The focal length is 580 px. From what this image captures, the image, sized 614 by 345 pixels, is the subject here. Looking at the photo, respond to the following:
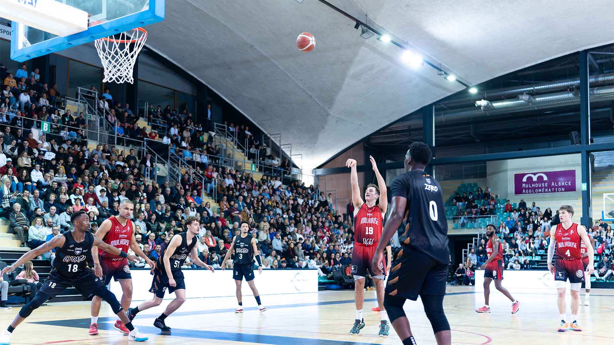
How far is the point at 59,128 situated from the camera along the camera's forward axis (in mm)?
20328

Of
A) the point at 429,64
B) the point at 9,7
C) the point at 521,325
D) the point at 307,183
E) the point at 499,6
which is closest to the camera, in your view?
the point at 9,7

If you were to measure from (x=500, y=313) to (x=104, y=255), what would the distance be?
8623mm

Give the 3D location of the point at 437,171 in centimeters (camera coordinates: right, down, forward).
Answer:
(899, -8, 3978)

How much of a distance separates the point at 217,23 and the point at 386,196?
17.3m

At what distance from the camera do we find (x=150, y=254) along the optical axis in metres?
16.8

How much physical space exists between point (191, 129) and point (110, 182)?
8.98 meters

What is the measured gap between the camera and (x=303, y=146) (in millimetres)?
32531

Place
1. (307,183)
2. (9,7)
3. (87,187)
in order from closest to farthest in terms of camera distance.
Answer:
(9,7) < (87,187) < (307,183)

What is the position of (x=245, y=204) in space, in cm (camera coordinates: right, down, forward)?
(-267, 137, 2502)

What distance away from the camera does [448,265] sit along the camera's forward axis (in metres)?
5.15

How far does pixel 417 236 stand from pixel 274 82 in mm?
23467

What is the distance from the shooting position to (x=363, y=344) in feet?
24.6

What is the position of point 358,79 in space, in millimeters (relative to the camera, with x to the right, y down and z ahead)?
(2351, -4269, 26531)

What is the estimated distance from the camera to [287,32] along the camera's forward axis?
2364 centimetres

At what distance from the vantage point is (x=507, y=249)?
28.0 meters

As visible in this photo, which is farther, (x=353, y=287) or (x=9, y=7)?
(x=353, y=287)

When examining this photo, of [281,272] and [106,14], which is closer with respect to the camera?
[106,14]

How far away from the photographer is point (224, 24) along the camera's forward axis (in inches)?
944

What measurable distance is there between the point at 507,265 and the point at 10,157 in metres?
21.7

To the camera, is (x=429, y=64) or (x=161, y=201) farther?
(x=429, y=64)

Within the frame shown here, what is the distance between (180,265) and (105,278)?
1.15 metres

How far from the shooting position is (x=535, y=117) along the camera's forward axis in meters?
33.8
